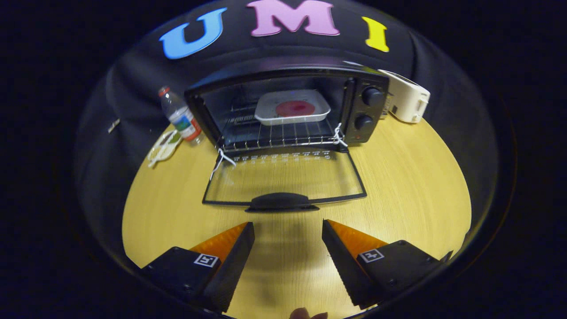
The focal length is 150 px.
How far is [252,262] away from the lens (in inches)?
6.96

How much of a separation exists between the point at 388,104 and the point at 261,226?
565 millimetres

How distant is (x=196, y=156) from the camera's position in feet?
1.074

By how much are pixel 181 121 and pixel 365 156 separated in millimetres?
430

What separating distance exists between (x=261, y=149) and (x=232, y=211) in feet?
0.487

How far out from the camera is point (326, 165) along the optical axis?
0.898 feet

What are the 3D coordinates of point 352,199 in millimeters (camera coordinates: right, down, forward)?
(112, 67, 224)

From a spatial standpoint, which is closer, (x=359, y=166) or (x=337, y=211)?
(x=337, y=211)

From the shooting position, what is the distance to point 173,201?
252 mm

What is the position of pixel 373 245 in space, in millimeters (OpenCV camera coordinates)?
(66, 70, 80)

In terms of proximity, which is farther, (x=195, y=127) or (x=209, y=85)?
(x=195, y=127)

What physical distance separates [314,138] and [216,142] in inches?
7.57

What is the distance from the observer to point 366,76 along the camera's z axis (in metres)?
0.146

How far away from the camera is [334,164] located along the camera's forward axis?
0.903 ft

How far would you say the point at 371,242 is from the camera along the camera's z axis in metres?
0.085

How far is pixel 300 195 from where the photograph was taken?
23.7 cm

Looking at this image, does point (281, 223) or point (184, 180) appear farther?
point (184, 180)
